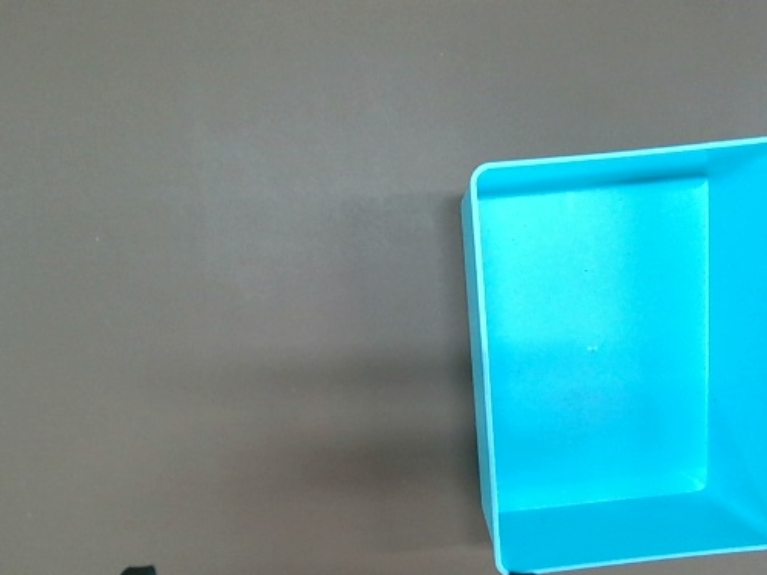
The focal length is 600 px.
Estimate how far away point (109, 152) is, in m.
0.51
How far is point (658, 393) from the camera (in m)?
0.56
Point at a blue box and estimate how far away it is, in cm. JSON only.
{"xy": [634, 275], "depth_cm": 53.8}
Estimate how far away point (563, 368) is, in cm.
55.0
